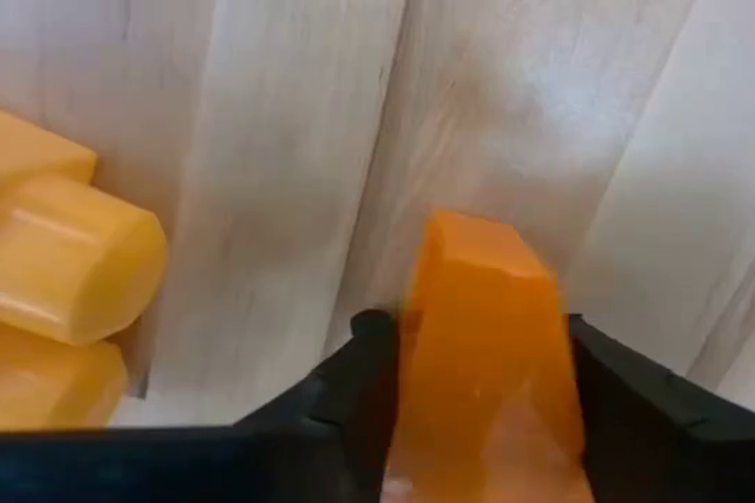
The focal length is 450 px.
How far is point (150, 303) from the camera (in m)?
0.101
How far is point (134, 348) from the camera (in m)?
0.105
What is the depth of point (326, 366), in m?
0.077
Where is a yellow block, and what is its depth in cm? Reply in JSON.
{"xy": [58, 383], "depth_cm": 8.2}
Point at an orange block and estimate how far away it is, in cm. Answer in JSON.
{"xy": [76, 245], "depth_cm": 7.3}
